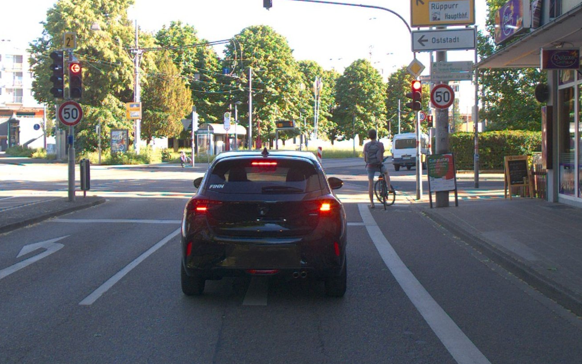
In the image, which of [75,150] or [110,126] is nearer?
[110,126]

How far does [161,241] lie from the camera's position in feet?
37.9

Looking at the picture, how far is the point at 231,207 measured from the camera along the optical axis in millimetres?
6962

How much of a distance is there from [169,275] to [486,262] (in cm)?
417

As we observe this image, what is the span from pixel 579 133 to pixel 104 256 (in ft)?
34.0

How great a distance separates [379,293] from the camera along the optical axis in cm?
771

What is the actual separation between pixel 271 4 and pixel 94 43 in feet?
132

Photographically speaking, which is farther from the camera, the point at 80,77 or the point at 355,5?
the point at 80,77

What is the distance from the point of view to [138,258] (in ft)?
32.0

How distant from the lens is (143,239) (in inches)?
462

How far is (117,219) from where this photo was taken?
47.6ft

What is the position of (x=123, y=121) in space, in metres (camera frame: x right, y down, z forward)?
(-14.26, -4.86, 61.12)

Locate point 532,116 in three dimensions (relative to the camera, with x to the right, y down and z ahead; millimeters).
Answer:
(12970, -3374, 38684)

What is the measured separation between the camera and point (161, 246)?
433 inches

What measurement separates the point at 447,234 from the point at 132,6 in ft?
176

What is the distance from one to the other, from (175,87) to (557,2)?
166 feet

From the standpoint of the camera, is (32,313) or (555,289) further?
(555,289)

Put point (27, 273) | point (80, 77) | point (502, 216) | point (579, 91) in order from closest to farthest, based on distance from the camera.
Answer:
point (27, 273) → point (502, 216) → point (579, 91) → point (80, 77)

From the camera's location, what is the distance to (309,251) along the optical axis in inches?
272

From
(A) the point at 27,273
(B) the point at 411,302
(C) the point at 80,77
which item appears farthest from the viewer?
(C) the point at 80,77

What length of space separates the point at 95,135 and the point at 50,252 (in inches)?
1974

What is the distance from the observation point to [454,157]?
3693cm

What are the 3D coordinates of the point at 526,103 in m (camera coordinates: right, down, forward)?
(12.52, -3.96, 38.16)
